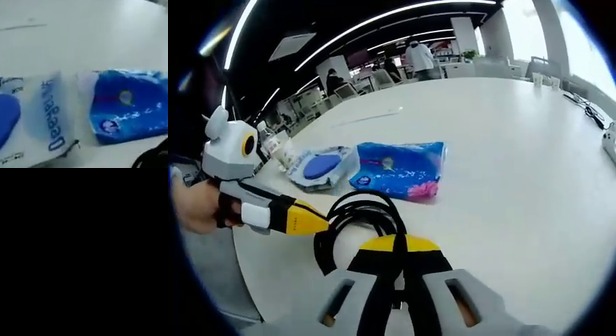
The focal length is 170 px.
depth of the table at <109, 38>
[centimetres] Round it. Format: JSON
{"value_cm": 34}
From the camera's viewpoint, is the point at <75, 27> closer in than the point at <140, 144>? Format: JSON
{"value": false}
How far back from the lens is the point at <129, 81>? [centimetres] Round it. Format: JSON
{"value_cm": 19}
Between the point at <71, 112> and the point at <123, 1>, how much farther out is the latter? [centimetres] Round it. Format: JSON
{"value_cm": 53}
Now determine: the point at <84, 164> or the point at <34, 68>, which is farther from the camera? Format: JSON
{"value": "point at <34, 68>"}
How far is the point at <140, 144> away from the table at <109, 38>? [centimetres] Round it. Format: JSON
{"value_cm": 24}
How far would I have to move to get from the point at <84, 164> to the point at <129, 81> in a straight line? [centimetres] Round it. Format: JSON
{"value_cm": 10}
